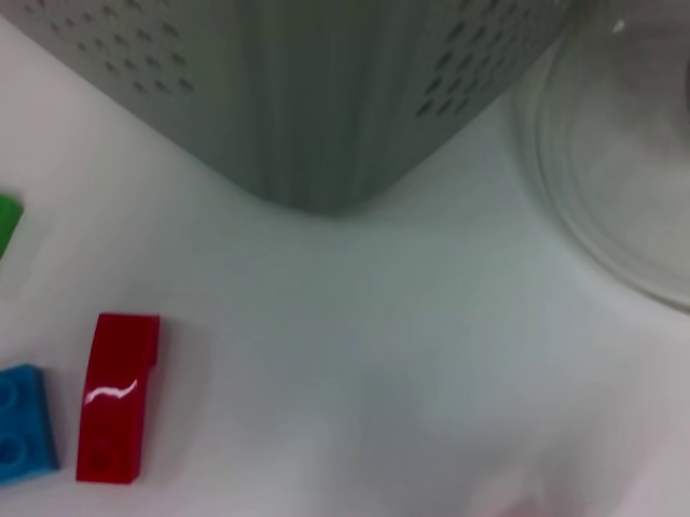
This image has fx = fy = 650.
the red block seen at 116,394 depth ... 18.5 cm
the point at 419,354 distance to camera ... 20.7 cm
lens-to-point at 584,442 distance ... 20.2 cm
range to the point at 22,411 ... 18.4 cm
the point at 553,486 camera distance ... 19.7 cm
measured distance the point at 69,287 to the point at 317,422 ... 8.8 cm
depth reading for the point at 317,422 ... 19.8 cm
